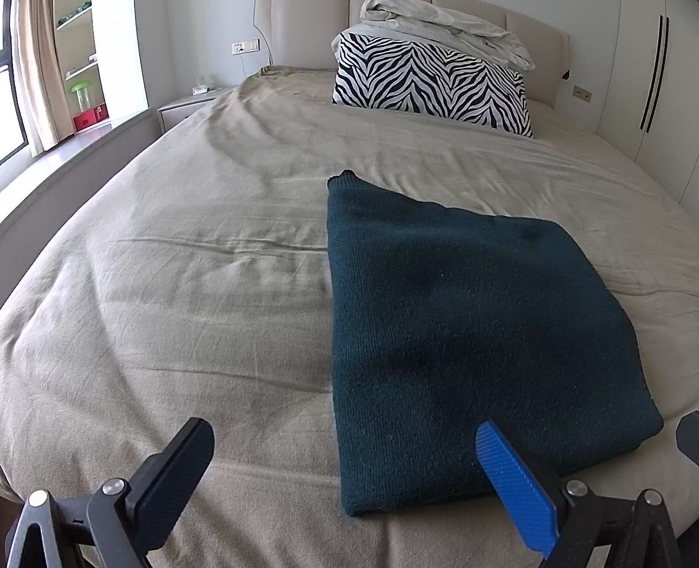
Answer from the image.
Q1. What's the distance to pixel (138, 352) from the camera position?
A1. 205 millimeters

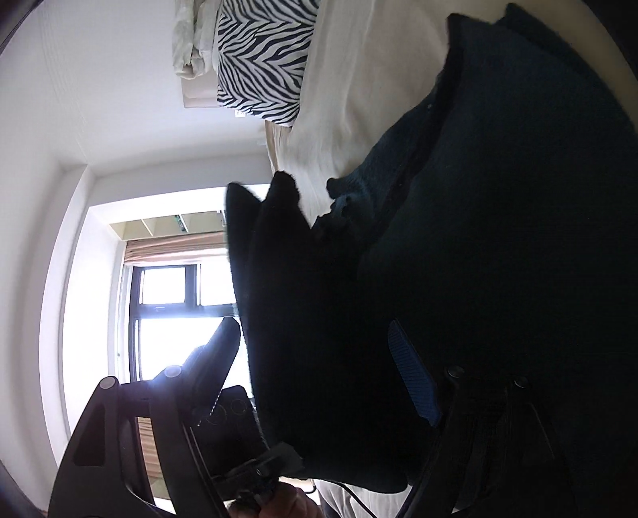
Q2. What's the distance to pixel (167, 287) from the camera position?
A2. 2490 millimeters

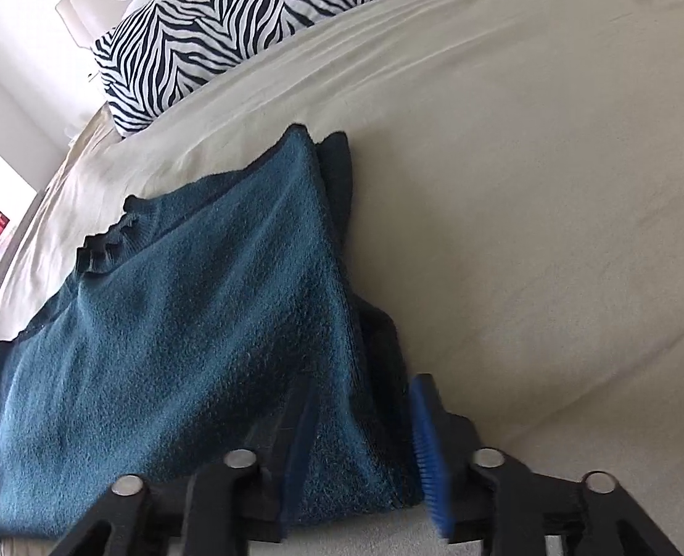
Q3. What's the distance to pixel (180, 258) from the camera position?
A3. 261 millimeters

